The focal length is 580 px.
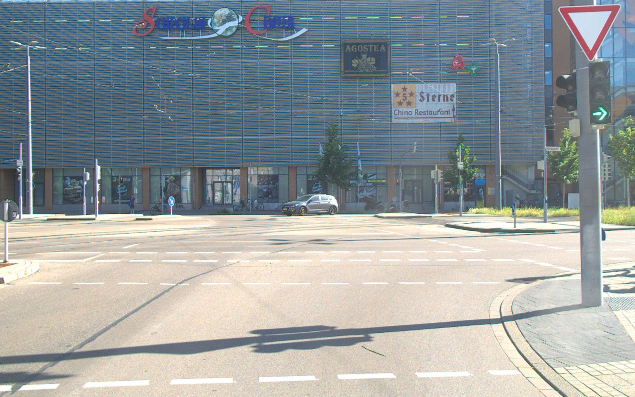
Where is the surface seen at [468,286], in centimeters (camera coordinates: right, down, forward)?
(258, 143, 984)

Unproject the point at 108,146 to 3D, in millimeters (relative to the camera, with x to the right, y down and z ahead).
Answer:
(-22825, -5374, 63105)

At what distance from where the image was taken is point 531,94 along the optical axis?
62634 mm

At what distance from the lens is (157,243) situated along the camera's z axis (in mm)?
16882

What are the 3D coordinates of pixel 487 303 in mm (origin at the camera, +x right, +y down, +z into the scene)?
(2464, 1454, 8368)

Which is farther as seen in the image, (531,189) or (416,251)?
(531,189)

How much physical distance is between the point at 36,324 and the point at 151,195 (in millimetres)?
58890

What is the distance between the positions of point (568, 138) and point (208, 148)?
3667 centimetres

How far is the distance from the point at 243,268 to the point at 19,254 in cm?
623

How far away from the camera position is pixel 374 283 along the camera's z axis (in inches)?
396

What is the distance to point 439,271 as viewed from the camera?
11.6 meters

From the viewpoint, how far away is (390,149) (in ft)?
204

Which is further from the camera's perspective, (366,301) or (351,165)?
(351,165)

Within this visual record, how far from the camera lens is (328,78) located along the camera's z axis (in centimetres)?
6238

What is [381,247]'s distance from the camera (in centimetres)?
1608

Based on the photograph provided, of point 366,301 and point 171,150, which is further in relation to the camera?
point 171,150

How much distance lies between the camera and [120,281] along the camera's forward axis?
392 inches

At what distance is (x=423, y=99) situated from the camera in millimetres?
62050

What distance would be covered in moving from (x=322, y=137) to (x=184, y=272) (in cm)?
5196

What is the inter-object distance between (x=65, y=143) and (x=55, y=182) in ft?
14.1

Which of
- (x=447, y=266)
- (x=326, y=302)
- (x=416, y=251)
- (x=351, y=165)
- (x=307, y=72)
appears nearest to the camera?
(x=326, y=302)

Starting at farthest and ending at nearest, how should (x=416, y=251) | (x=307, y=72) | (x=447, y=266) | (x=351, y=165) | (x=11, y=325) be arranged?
(x=307, y=72), (x=351, y=165), (x=416, y=251), (x=447, y=266), (x=11, y=325)

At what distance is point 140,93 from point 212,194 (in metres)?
13.0
